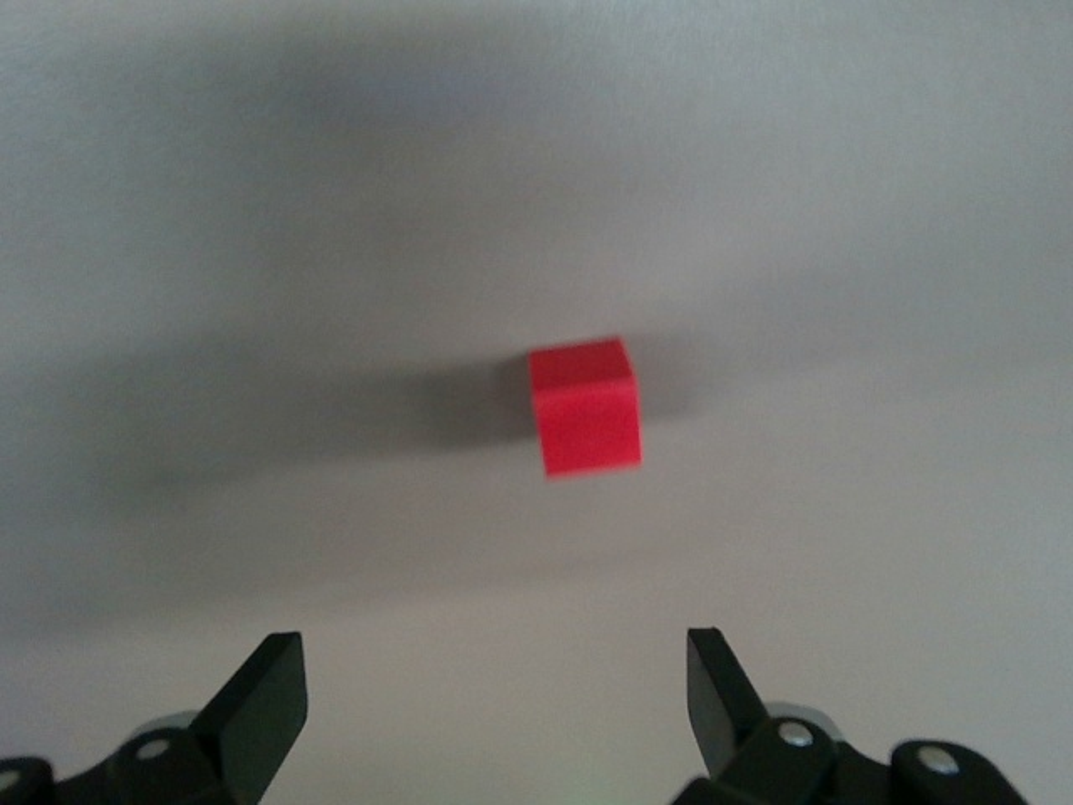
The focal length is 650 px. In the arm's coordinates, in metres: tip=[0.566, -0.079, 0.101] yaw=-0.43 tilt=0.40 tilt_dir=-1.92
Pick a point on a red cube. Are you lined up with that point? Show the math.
Red cube: pixel (587, 403)
Spot straight below the gripper: (500, 415)
Offset right in the picture ≈ 0.030 m
Offset up in the picture ≈ 0.024 m
Picture right, in the arm's axes = (cos(yaw), sin(yaw)) = (cos(-0.43), sin(-0.43)) = (0.909, -0.417)
Picture up, in the arm's axes = (-sin(yaw), cos(yaw)) = (0.417, 0.909)
Move = offset right × picture right + offset up × picture up = 0.030 × (0.909, -0.417) + 0.024 × (0.417, 0.909) = (0.037, 0.009) m
Goal = tip + move = (0.566, -0.079) + (0.037, 0.009) = (0.603, -0.070) m
Length of the move = √(0.037² + 0.009²) = 0.038 m
Lined up (within 0.02 m)? 0.038 ≥ 0.02, so no
